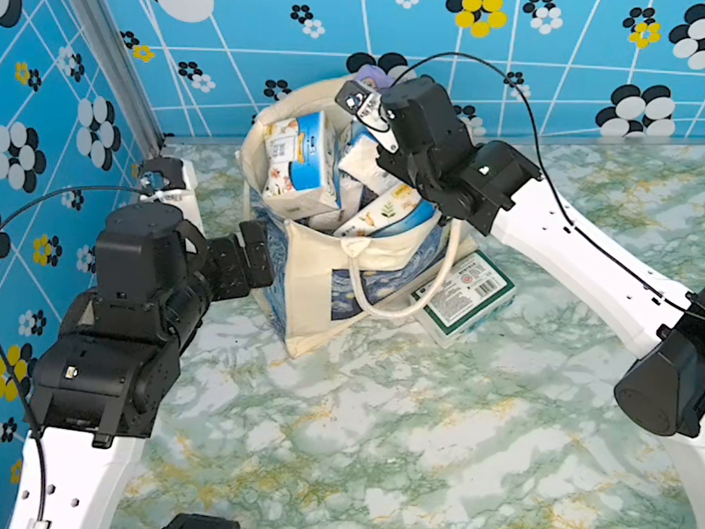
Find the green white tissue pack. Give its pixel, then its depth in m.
(477, 287), 0.954 m
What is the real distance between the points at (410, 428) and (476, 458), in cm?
9.9
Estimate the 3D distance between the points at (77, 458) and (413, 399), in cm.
55.3
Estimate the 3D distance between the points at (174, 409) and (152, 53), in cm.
61.0
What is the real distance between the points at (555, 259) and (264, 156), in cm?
44.9
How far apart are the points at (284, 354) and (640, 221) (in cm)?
64.8
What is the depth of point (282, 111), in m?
0.92
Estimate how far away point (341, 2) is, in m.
1.05
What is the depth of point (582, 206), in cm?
112.5
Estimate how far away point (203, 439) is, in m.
0.87
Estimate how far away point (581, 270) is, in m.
0.56
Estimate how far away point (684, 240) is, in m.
1.07
